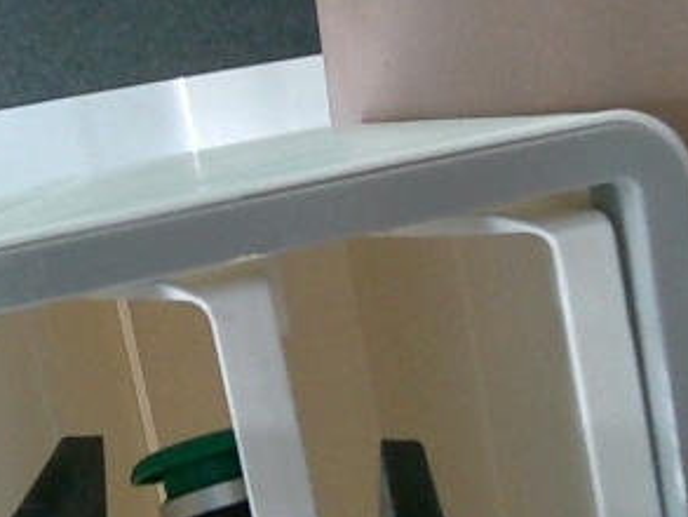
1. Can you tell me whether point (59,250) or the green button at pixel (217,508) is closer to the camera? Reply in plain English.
Comparing point (59,250) and the green button at pixel (217,508), the smaller distance from the camera belongs to point (59,250).
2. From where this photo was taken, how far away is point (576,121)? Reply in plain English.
Point (576,121) sits 166 mm from the camera.
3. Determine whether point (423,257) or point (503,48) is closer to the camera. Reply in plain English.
When point (423,257) and point (503,48) are compared by distance to the camera, the closer is point (423,257).
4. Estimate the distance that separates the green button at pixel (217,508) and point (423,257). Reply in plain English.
In the real scene, the green button at pixel (217,508) and point (423,257) are separated by 80 mm, point to point.
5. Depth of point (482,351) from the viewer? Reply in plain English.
Relative to the camera, point (482,351) sits at a depth of 221 mm.
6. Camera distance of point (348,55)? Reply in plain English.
Relative to the camera, point (348,55) sits at a depth of 495 mm.
